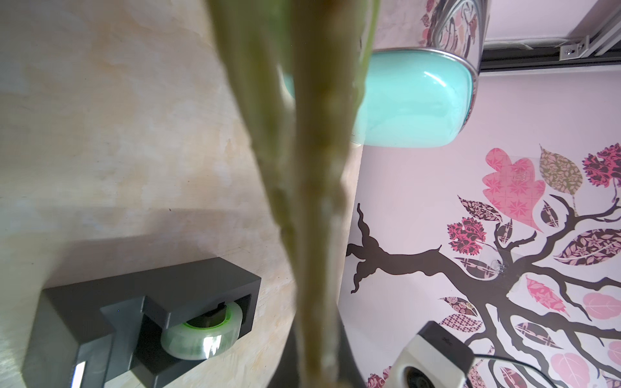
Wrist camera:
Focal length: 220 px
The distance from the camera to the spot at pixel (142, 120) minus the distance to the spot at pixel (153, 318) comes out to 21 mm.
The camera depth at the tape roll at (202, 339) is 127 mm.
Looking through the camera, the spot at pixel (212, 220) is about 202 mm away.
